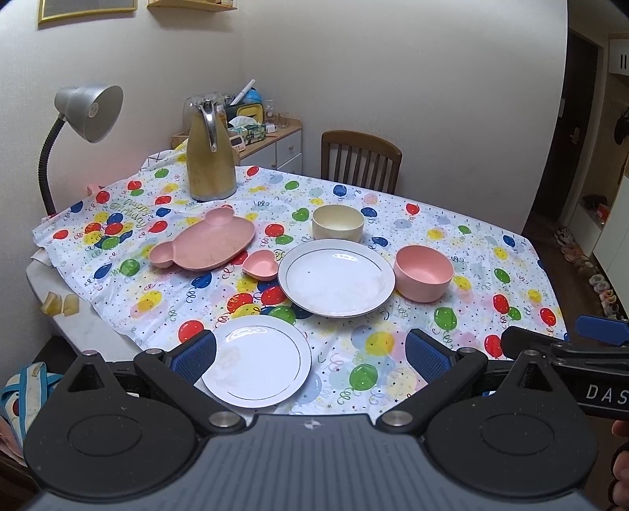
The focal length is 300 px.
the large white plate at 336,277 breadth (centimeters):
20
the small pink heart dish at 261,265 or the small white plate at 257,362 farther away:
small pink heart dish
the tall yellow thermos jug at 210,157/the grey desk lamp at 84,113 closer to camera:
grey desk lamp
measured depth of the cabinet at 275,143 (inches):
47
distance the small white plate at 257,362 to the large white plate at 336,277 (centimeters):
22
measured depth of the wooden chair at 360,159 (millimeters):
1363
